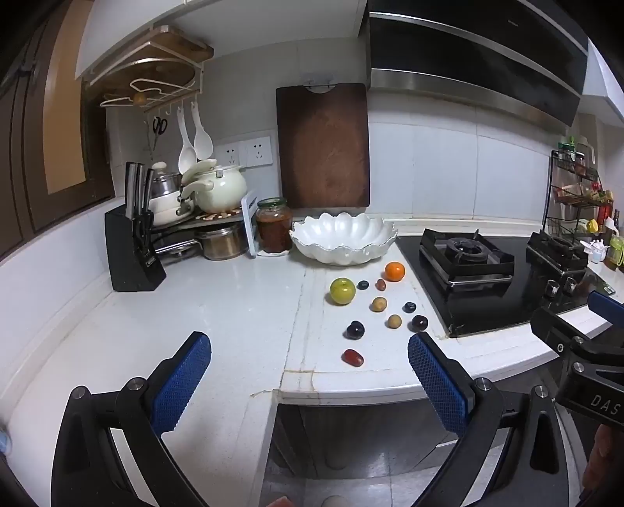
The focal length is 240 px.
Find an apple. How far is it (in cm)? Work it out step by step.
Position in the image: (342, 291)
Endpoints: (336, 304), (347, 279)
Size in pixels = sqrt((347 - 336)^2 + (304 - 279)^2) = 27 px
Real size: about 5.0 cm
Distance = focal length * real size / size in pixels = 240 * 5.0 / 27 = 44.4 cm
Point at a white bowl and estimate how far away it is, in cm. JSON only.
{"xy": [343, 240], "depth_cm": 70.9}
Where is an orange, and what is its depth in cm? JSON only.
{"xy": [395, 271], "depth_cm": 48.7}
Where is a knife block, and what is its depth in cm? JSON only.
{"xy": [133, 254], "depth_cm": 48.1}
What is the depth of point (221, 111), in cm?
62.7
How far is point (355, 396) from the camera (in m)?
0.278
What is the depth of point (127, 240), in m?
0.468
